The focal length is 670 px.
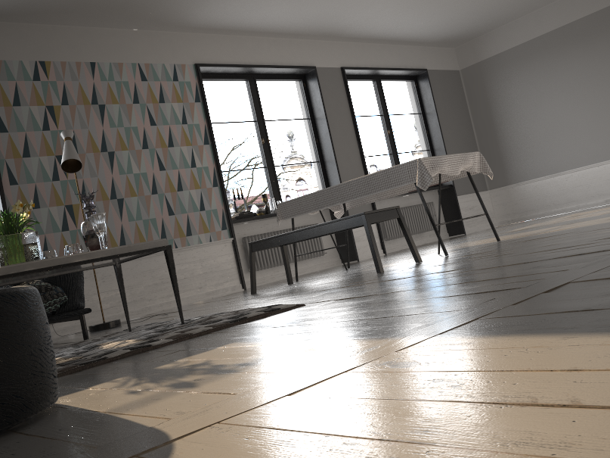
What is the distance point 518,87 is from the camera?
1002cm

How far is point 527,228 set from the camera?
7.11 metres

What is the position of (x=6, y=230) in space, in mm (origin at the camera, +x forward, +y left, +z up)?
(3580, 1568, -6)

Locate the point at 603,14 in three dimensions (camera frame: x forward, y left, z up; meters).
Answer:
(8.87, -4.08, 2.92)

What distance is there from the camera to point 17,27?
6.42 meters

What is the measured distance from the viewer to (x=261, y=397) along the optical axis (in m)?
1.34

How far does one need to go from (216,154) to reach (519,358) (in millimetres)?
6615

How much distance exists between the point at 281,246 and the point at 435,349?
4.85 meters

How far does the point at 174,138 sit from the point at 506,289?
18.5 feet

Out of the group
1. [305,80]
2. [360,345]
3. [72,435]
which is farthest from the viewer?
[305,80]

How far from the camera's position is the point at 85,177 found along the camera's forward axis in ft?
21.7

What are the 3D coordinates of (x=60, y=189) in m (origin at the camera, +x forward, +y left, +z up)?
(6.44, 2.33, 0.38)

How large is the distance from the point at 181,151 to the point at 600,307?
20.6 ft

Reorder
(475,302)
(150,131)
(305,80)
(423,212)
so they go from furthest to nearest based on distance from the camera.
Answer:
(423,212) → (305,80) → (150,131) → (475,302)

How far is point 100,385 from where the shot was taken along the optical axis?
210 cm

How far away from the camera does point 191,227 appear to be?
725 centimetres

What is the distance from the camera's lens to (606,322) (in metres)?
1.31

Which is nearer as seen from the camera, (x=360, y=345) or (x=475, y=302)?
(x=360, y=345)

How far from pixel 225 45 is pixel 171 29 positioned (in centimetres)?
74

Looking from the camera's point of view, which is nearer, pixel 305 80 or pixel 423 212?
pixel 305 80

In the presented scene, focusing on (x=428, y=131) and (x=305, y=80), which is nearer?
(x=305, y=80)

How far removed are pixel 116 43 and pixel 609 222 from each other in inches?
202

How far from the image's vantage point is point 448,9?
8.72 meters
